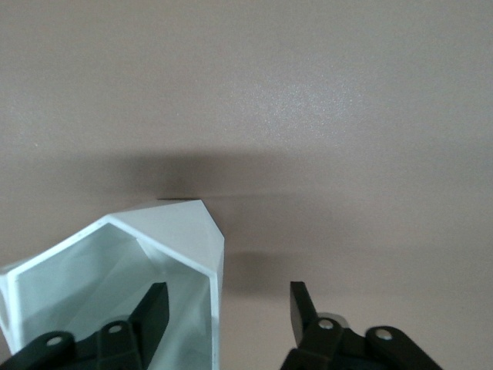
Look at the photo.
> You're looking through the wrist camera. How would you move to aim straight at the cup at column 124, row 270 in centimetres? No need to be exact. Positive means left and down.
[7, 0]
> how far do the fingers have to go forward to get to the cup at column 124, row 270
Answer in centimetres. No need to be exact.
2
